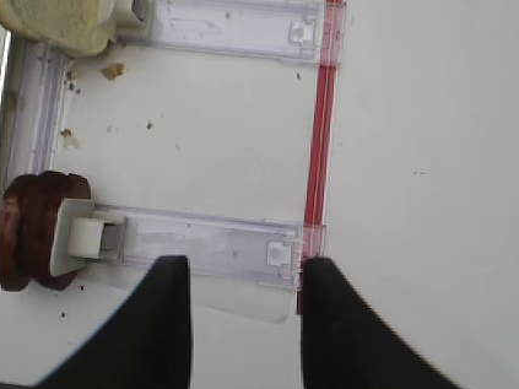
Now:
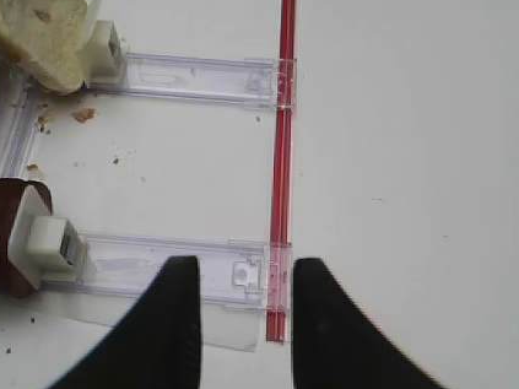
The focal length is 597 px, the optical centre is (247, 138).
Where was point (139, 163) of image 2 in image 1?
[172, 130]
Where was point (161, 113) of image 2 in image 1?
[194, 69]
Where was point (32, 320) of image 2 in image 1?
[82, 288]
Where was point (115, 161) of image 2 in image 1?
[149, 126]
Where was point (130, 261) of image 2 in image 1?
[168, 236]
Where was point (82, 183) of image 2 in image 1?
[117, 151]
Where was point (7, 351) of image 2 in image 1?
[62, 315]
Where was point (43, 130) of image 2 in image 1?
[73, 88]
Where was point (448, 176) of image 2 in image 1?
[499, 150]
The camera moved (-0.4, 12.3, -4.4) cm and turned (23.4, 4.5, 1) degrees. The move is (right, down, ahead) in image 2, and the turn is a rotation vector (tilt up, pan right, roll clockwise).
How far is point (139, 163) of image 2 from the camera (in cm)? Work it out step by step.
Same point in image 1: (172, 130)
Lens distortion: small
Corrected for the turn = (172, 130) rotated by (-23.4, -4.5, -1) degrees = (117, 391)
Shift in y = 391 - 163 = 228 px
Pixels from centre = 391 - 138 = 253 px
Depth = (focal length · move down - pixels from centre · move ahead) / shift = (597 · 12.3 - 253 · (-4.4)) / 228 = (7343.1 - (-1113.2)) / 228 = 8456.3 / 228 = 37.1 cm
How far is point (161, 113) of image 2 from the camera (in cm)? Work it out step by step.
Same point in image 1: (194, 69)
Lens distortion: small
Corrected for the turn = (194, 69) rotated by (-23.4, -4.5, -1) degrees = (144, 320)
Shift in y = 320 - 113 = 207 px
Pixels from centre = 320 - 138 = 182 px
Depth = (focal length · move down - pixels from centre · move ahead) / shift = (597 · 12.3 - 182 · (-4.4)) / 207 = (7343.1 - (-800.8)) / 207 = 8143.9 / 207 = 39.3 cm
